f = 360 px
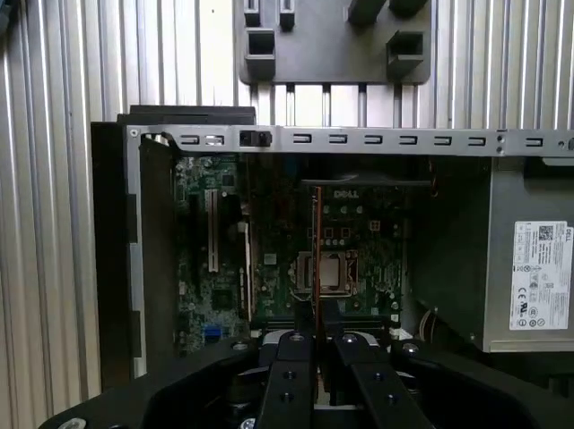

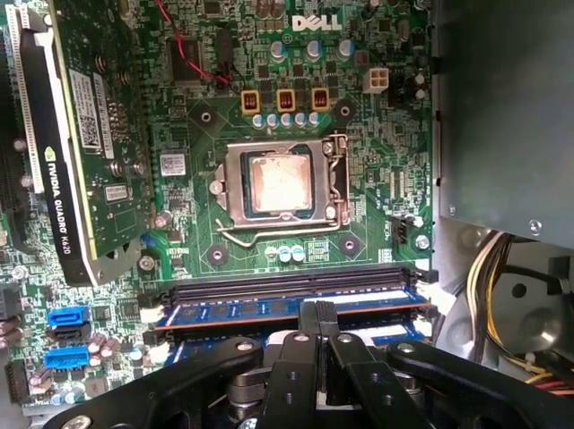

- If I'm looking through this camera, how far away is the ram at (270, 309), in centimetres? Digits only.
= 18.6
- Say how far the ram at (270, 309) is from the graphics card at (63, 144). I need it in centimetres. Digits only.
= 12.0
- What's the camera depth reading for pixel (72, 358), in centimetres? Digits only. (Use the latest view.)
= 19.5
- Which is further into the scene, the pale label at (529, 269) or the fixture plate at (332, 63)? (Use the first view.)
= fixture plate
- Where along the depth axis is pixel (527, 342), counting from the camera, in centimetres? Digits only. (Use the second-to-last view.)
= 25.2
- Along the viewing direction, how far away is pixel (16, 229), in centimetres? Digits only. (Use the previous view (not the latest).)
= 38.5
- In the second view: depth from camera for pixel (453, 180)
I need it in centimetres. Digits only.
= 19.7
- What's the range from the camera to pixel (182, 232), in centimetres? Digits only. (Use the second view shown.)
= 19.5
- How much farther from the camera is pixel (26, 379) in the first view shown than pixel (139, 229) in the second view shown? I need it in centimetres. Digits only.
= 23.6
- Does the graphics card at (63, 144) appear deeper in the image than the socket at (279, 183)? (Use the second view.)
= No
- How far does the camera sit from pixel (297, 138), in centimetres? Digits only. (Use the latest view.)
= 18.9
